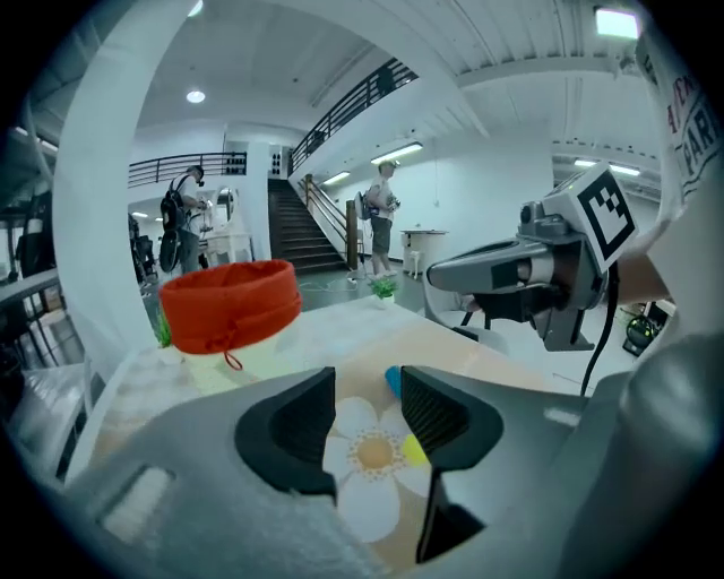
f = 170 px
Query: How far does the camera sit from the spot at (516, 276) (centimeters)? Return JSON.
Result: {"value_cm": 11}
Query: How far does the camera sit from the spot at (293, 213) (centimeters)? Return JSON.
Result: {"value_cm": 393}
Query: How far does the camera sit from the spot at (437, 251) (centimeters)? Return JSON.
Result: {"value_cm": 229}
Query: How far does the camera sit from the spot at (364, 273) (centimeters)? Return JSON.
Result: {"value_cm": 297}
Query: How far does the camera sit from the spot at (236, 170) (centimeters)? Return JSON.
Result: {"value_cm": 448}
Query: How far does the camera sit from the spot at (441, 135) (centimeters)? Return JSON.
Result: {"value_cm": 241}
